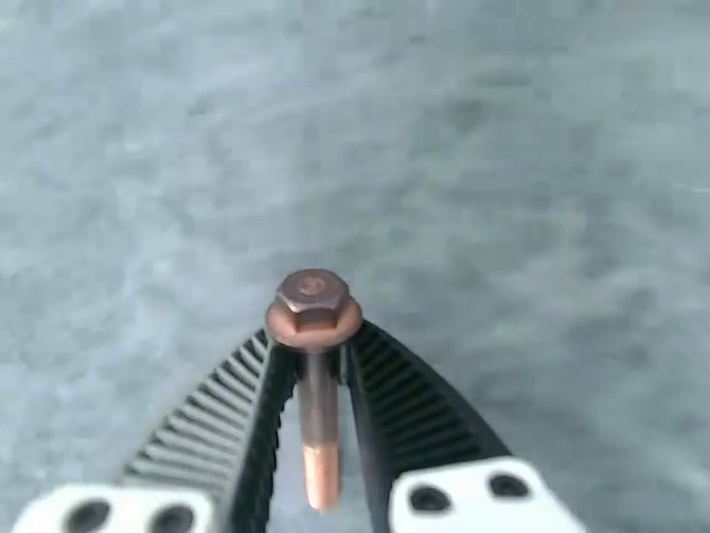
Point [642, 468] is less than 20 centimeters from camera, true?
yep
